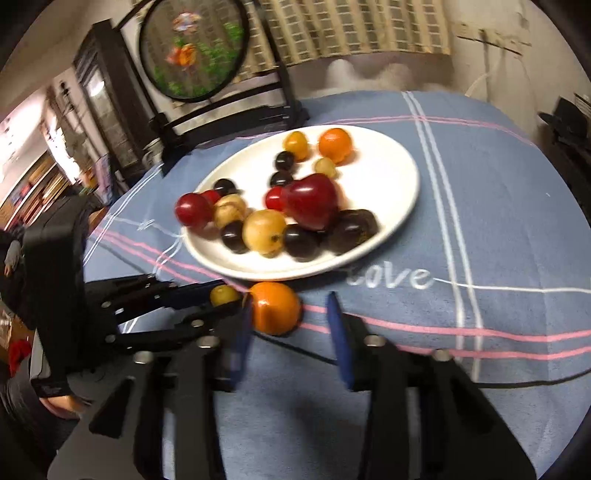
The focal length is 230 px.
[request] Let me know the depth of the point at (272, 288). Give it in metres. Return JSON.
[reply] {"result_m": 0.147}
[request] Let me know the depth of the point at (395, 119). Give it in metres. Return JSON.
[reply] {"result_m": 0.300}
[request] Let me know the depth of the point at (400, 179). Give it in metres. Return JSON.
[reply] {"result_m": 0.195}
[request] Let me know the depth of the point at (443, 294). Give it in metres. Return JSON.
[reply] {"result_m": 0.125}
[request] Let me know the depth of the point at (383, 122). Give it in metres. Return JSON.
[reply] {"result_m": 0.305}
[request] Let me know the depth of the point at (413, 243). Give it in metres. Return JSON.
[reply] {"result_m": 0.163}
